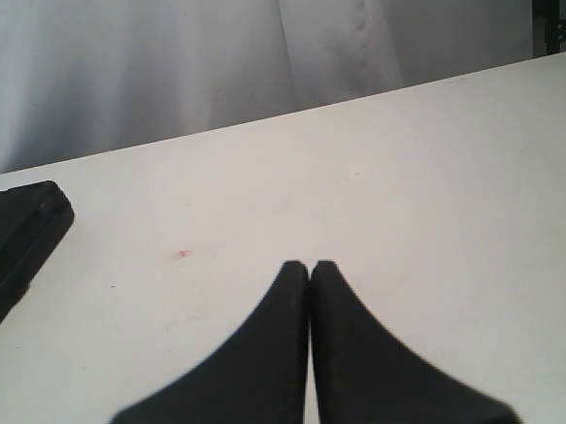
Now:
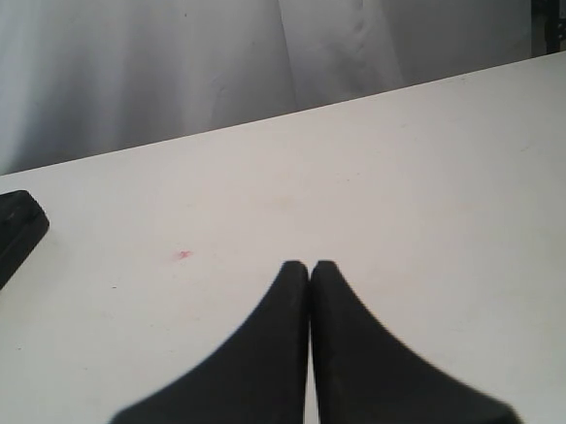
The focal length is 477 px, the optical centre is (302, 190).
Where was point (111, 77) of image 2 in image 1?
[110, 76]
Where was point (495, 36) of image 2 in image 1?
[495, 37]
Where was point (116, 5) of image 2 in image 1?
[115, 4]
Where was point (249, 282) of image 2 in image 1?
[247, 283]
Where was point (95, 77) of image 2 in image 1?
[94, 76]
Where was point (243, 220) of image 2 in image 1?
[242, 220]
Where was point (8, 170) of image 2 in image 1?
[4, 169]
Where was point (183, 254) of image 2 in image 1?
[182, 254]
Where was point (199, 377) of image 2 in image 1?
on the gripper
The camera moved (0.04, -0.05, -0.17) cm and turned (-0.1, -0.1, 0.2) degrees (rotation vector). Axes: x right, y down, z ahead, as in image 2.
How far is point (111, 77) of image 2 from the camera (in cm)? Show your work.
Match in image 1: (110, 76)
Lens distortion: small
Corrected for the turn = (110, 76) rotated by (0.1, 0.1, -0.2) degrees = (110, 76)
Parallax in x = 110 - 111 = -1 px, too small to triangulate
Estimated depth ≈ 82.2 cm
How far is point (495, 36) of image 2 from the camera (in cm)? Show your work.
Match in image 1: (495, 37)
Lens distortion: small
Corrected for the turn = (495, 37) rotated by (0.1, 0.1, -0.2) degrees = (496, 35)
Parallax in x = 496 - 495 = 1 px, too small to triangulate
Estimated depth ≈ 80.1 cm
